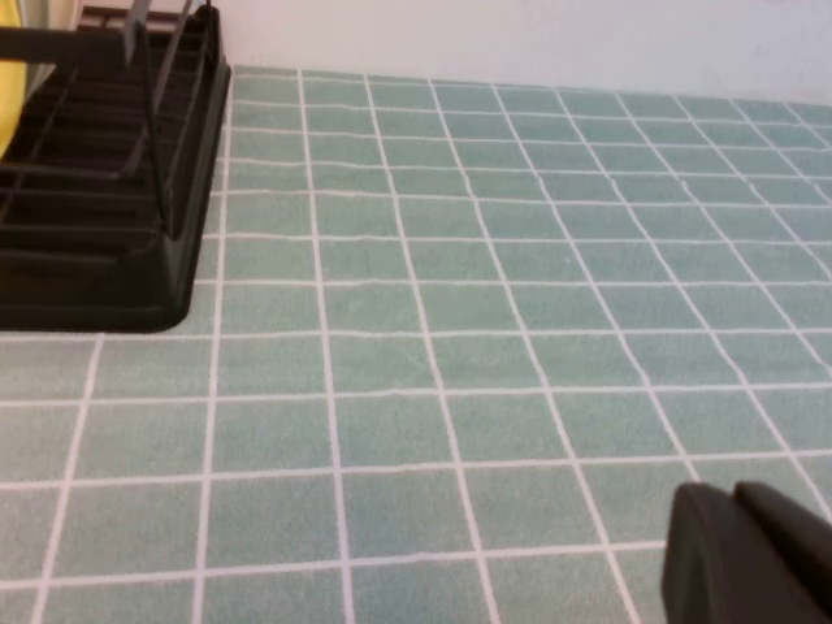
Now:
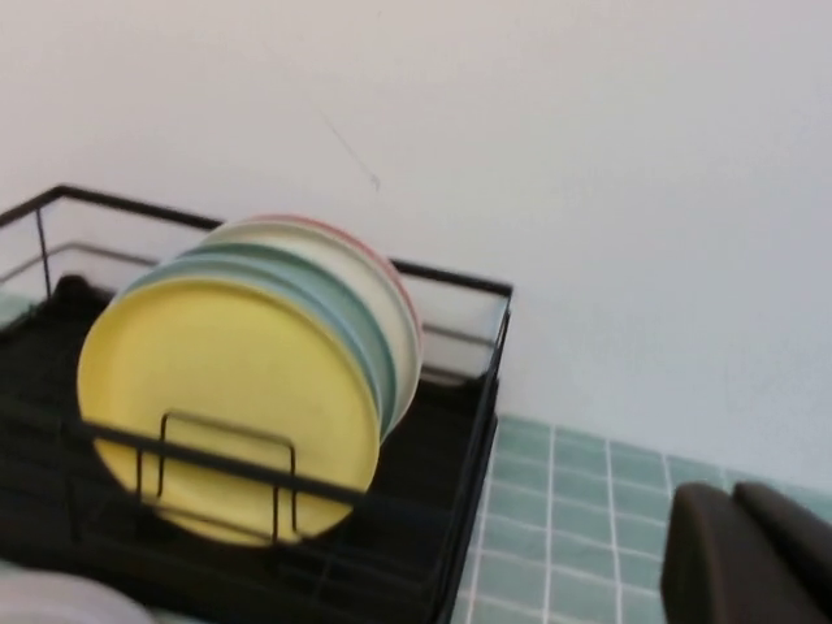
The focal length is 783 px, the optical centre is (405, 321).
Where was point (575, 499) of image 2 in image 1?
[335, 131]
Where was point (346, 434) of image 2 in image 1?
out of view
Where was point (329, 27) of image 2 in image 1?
out of view
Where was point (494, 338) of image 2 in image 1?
out of view
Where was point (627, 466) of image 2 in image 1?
[390, 95]
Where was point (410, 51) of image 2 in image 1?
out of view
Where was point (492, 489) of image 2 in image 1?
[233, 135]
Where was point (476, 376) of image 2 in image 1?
[192, 11]
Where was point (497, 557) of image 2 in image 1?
[247, 194]
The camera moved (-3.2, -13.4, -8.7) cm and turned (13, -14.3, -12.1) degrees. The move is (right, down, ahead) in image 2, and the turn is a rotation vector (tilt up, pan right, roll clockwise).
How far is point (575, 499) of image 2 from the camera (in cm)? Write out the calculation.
In image 1: (335, 131)
Lens distortion: small
Corrected for the turn = (335, 131) rotated by (-13, 14.3, 12.1) degrees = (553, 321)
Disparity in y = 321 − 499 = -178 px
Pixels from centre = 321 − 321 = 0 px
Depth = (focal length × move down − pixels from centre × move ahead) ÷ disparity = (783 × (-13.4) − 0 × (-8.7)) ÷ (-178) = (-10492.2 − 0) ÷ (-178) = -10492.2 ÷ (-178) = 58.9 cm
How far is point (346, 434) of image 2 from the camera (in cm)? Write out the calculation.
In image 1: out of view, so can't triangulate
Depth by eye ≈ 45.2 cm
